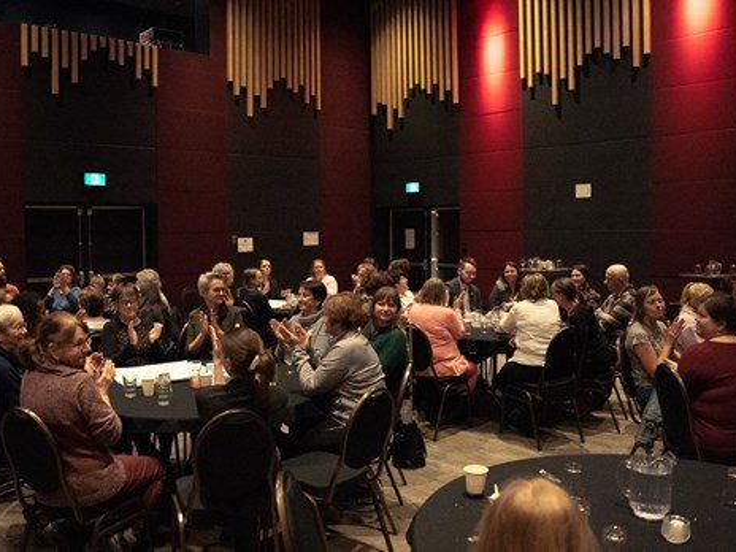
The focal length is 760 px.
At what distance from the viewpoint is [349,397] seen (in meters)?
4.27

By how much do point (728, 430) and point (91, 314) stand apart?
496 cm

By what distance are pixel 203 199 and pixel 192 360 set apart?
604cm

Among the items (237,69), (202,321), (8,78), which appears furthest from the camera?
(237,69)

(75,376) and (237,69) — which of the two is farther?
(237,69)

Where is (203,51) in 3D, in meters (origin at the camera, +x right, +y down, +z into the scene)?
(-2.43, -3.32, 11.10)

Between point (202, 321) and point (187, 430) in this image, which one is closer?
point (187, 430)

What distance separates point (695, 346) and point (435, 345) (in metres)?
2.59

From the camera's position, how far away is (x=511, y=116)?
36.3ft

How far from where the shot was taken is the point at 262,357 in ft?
11.6

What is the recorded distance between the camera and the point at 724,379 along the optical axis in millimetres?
3854

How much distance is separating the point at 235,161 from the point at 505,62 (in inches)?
165

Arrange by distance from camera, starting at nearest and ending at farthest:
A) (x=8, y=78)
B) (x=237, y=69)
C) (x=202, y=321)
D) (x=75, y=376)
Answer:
(x=75, y=376), (x=202, y=321), (x=8, y=78), (x=237, y=69)

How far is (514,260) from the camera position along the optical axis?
1116 centimetres

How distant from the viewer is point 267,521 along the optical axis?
3752 millimetres

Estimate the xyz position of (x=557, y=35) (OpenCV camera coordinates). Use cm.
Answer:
(255, -324, 1042)

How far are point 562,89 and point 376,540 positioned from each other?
25.3 feet

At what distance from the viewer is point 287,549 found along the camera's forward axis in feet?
7.19

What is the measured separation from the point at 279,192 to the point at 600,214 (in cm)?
475

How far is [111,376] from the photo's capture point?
13.3ft

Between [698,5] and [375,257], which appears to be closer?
[698,5]

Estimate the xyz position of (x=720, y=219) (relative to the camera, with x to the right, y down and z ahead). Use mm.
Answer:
(4137, -662, 9199)

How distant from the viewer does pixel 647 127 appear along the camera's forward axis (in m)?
9.76
